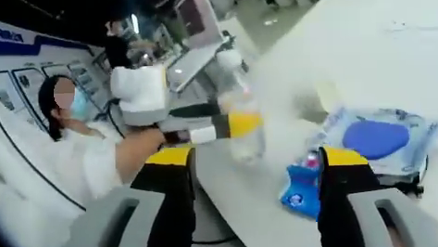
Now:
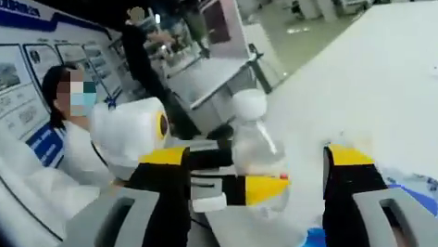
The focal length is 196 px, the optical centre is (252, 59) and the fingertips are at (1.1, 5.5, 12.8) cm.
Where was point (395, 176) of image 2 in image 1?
[365, 114]
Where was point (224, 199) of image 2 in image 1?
[213, 131]
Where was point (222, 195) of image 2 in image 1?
[211, 127]
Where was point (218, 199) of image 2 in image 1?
[207, 130]
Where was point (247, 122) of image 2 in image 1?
[225, 71]
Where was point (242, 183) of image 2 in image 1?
[226, 120]
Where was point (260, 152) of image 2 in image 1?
[238, 95]
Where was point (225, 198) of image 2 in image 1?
[214, 130]
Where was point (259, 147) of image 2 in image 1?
[237, 91]
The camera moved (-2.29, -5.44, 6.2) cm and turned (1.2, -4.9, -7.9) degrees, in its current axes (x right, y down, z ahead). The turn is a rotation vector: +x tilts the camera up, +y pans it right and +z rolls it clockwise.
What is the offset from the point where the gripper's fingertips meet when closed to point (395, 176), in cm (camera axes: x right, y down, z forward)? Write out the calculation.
In image 1: (365, 114)
Lens distortion: too large to triangulate
Depth ≈ 20.6 cm
Right of the camera ≈ 22.7 cm
Down from the camera ≈ 18.6 cm
From the fingertips = (right, down, depth) − fingertips = (22.7, 18.6, 20.6) − (1.1, 5.5, 12.8) = (21.6, 13.1, 7.8) cm
Would the fingertips close on that exact spot? no
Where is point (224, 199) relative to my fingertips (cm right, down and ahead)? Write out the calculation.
In image 1: (213, 131)
Lens distortion: too large to triangulate
Depth ≈ 14.0 cm
Right of the camera ≈ -2.5 cm
Down from the camera ≈ 12.3 cm
From the fingertips = (right, down, depth) − fingertips = (-2.5, 12.3, 14.0) − (1.1, 5.5, 12.8) = (-3.6, 6.8, 1.2) cm
Would the fingertips close on that exact spot? no
